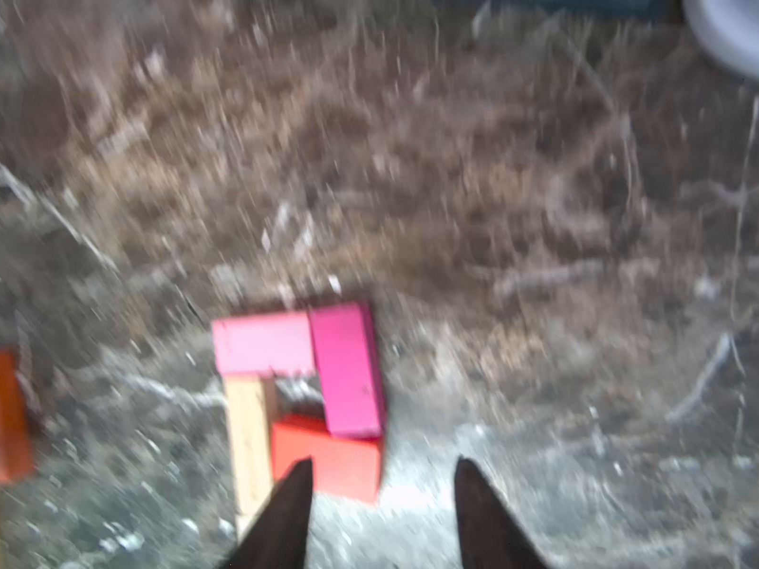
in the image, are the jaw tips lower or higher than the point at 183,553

Higher.

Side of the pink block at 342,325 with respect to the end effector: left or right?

Left.

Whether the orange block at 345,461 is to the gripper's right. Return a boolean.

False

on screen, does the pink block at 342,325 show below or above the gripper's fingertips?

Above.

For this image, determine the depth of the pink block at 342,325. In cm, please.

About 16.2 cm.

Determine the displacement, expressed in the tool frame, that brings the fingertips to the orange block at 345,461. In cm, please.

Left: 1.9 cm, down: 5.8 cm and forward: 4.8 cm.

